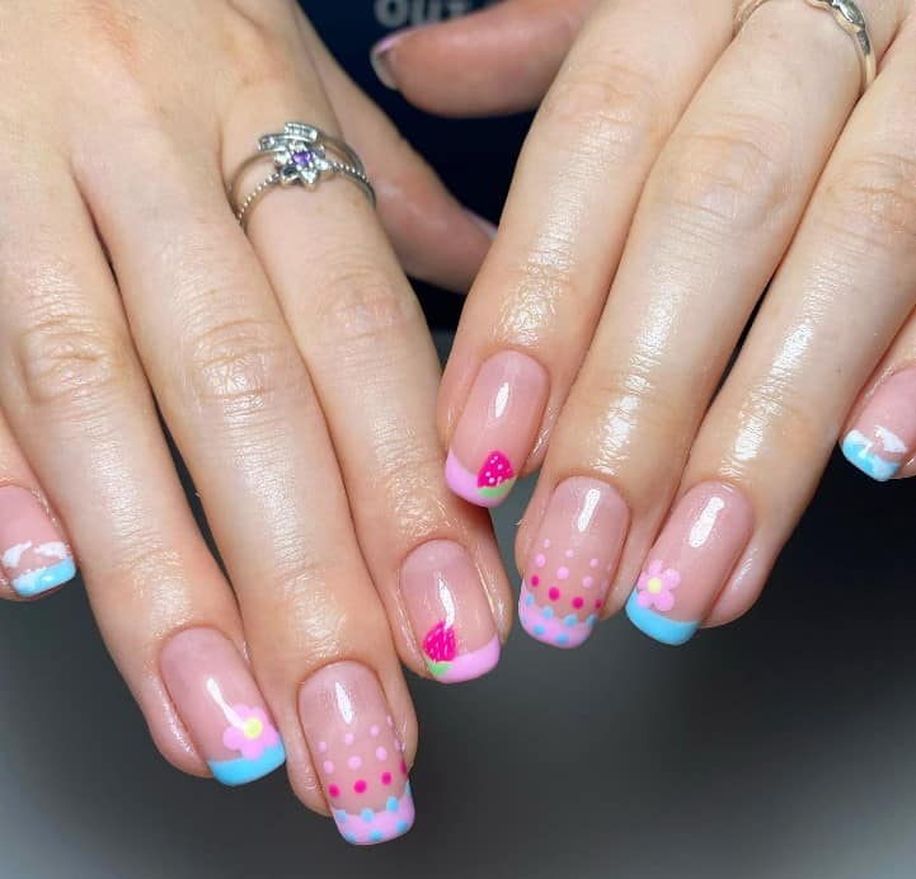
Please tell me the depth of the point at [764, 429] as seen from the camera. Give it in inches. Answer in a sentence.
The point at [764, 429] lies at roughly 7.1 inches from the camera.
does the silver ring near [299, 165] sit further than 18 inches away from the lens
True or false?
false
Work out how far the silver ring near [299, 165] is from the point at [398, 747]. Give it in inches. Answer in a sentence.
The silver ring near [299, 165] and the point at [398, 747] are 2.8 inches apart.
